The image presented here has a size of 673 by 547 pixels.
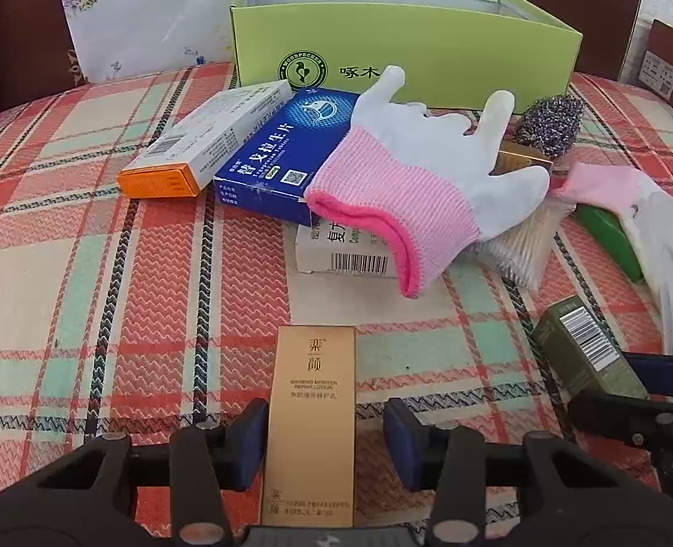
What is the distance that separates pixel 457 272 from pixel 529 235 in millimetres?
47

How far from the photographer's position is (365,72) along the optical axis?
0.30 meters

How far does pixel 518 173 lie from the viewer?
0.21 meters

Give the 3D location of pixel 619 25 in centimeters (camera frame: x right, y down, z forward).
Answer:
(37.6, -33.9, 40.8)

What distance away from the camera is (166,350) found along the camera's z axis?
0.18 m

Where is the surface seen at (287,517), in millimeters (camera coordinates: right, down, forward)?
(-14, 71, 111)

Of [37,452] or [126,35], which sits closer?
[37,452]

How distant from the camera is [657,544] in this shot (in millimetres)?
43

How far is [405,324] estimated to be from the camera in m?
0.19

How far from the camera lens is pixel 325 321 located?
194 mm

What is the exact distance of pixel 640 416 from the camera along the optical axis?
11.9 cm

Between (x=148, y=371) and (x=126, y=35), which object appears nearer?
(x=148, y=371)

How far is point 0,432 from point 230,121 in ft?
0.68

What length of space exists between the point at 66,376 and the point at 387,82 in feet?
0.75

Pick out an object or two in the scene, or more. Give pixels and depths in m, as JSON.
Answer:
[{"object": "gold box", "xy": [311, 427], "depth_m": 0.131}]

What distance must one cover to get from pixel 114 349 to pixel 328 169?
126 millimetres

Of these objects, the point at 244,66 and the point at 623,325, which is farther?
the point at 244,66

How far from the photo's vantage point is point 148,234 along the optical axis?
0.23 metres
